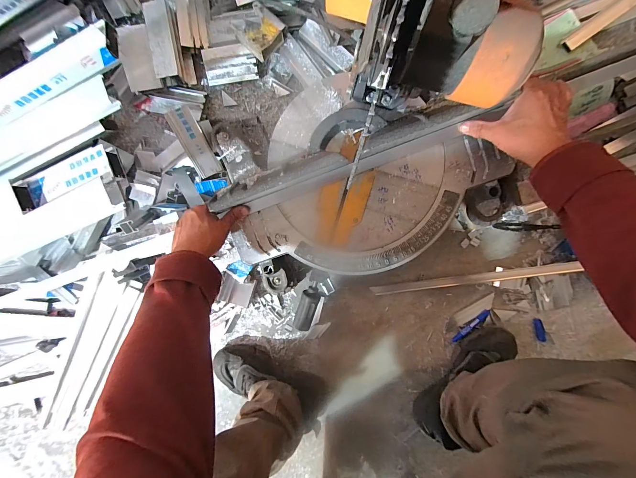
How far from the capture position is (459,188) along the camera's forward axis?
44.9 cm

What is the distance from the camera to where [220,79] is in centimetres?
58.1

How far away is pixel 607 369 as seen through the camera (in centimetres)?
26.2

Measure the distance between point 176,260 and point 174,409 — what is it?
18.5 centimetres

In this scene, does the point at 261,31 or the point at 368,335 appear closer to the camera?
the point at 261,31

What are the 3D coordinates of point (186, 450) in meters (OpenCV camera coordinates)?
(-0.110, 0.177, 0.228)

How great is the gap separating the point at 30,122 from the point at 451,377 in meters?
0.869

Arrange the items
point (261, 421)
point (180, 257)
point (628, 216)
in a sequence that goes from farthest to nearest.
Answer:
point (261, 421), point (180, 257), point (628, 216)

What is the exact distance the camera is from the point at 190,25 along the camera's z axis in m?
0.543

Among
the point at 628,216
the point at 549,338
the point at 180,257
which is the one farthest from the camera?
the point at 549,338

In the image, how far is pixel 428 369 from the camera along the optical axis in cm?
62.8

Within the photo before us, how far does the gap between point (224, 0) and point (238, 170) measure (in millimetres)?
373

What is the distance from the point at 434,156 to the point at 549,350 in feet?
1.683

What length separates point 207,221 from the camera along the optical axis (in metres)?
0.427

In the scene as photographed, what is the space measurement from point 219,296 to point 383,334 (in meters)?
0.387

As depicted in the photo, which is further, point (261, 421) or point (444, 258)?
point (444, 258)

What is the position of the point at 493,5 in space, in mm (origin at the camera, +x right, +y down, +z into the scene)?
(93, -123, 144)

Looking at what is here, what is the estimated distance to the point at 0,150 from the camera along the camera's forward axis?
464 millimetres

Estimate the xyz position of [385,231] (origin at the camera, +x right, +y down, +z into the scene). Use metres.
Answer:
(0.116, -0.013, 0.466)

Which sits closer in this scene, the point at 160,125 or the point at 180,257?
the point at 180,257

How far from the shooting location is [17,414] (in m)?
0.744

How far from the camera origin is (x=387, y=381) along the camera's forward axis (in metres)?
0.638

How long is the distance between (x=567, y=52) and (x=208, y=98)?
702mm
